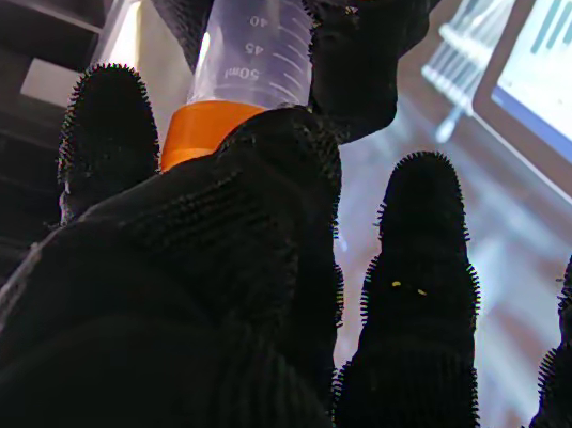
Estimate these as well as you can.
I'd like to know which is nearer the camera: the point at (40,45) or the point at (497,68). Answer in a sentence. Pretty sure it's the point at (497,68).
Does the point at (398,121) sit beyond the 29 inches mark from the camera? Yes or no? Yes
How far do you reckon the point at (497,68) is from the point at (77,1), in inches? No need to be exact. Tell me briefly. ~174 inches
